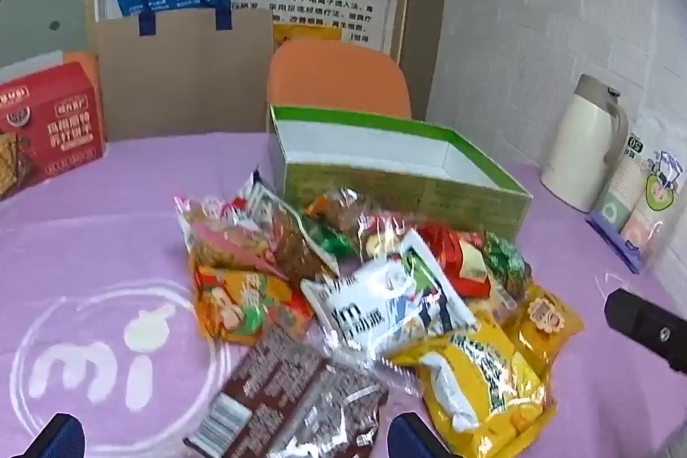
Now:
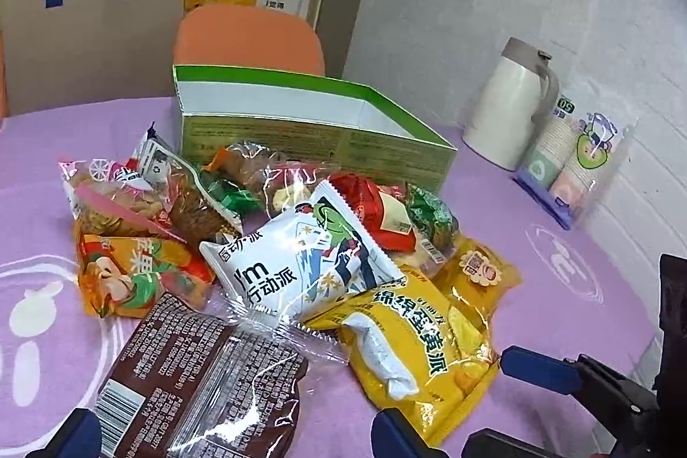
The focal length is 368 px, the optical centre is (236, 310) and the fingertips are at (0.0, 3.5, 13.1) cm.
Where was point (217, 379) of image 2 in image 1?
[313, 401]
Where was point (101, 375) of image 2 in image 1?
[210, 390]
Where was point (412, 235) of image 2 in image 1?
[487, 282]
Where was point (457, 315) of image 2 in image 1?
[519, 360]
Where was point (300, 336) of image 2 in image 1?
[384, 369]
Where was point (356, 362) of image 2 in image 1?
[428, 396]
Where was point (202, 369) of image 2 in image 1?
[302, 392]
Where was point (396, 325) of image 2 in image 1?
[465, 366]
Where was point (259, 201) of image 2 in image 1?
[354, 246]
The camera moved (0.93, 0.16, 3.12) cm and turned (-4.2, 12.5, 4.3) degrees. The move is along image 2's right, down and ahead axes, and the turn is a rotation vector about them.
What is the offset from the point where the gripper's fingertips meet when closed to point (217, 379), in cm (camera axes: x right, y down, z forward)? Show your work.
Match in image 1: (313, 401)
Lens distortion: too large to triangulate
Estimated depth ≈ 14.7 cm
Right of the camera = (x − centre x) × depth / focal length = (217 − 236) × 14.7 / 368 = -0.8 cm
Down from the camera = (y − centre y) × depth / focal length = (379 − 310) × 14.7 / 368 = 2.8 cm
Offset = (right, down, depth) − fingertips = (-0.8, 2.8, 14.7) − (0.0, 3.5, 13.1) = (-0.8, -0.7, 1.6) cm
Between the fingers? no
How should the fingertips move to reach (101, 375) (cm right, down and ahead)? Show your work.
Match in image 1: (210, 390)
Lens distortion: too large to triangulate
Estimated depth ≈ 17.8 cm
Right of the camera ≈ -6.9 cm
Down from the camera ≈ 3.3 cm
Offset = (right, down, depth) − fingertips = (-6.9, 3.3, 17.8) − (0.0, 3.5, 13.1) = (-6.9, -0.2, 4.7) cm
Between the fingers? no
